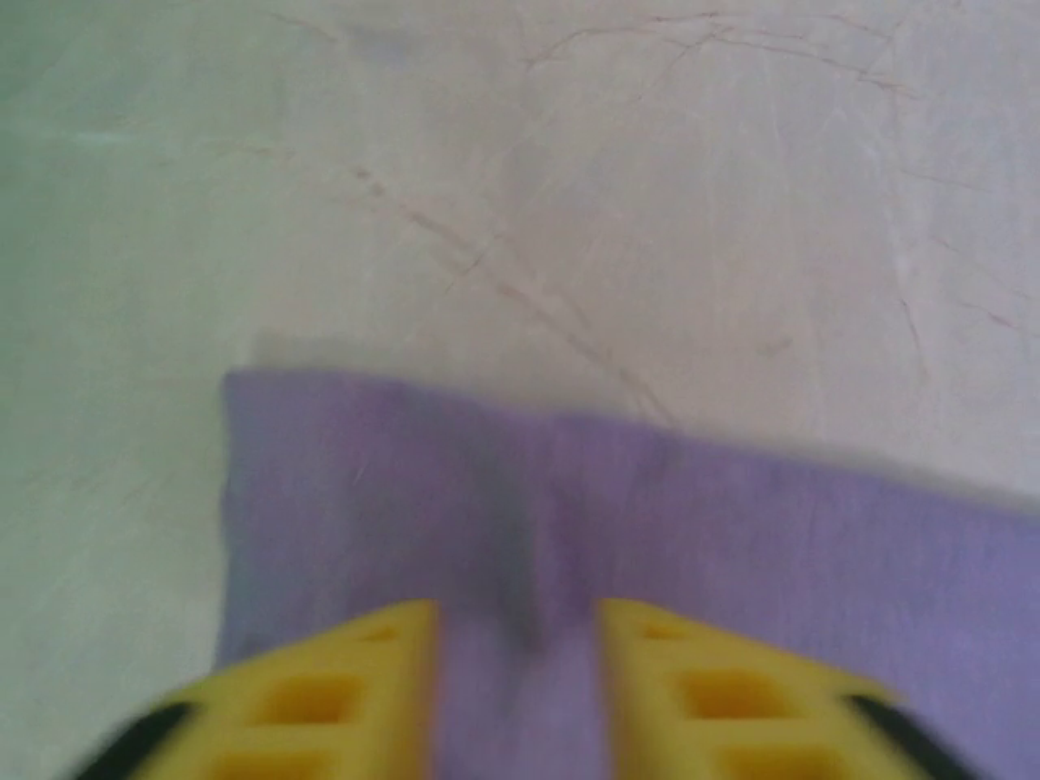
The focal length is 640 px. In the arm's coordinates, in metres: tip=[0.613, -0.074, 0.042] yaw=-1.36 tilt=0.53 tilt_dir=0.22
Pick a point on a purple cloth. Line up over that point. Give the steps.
Purple cloth: pixel (377, 491)
Where the gripper would land: (516, 619)
Gap right in the image ≈ -0.022 m
Gap up in the image ≈ 0.019 m
Image right, in the arm's axes = (cos(yaw), sin(yaw)) = (cos(-1.36), sin(-1.36)) = (0.209, -0.978)
Image up, in the arm's axes = (-sin(yaw), cos(yaw)) = (0.978, 0.209)
Move = gap right · image right + gap up · image up = -0.022 · (0.209, -0.978) + 0.019 · (0.978, 0.209) = (0.014, 0.025) m
Goal = tip + move = (0.613, -0.074) + (0.014, 0.025) = (0.627, -0.049) m
Length of the move = √(0.014² + 0.025²) = 0.029 m
Already lined up (within 0.02 m)? 0.029 ≥ 0.02, so no
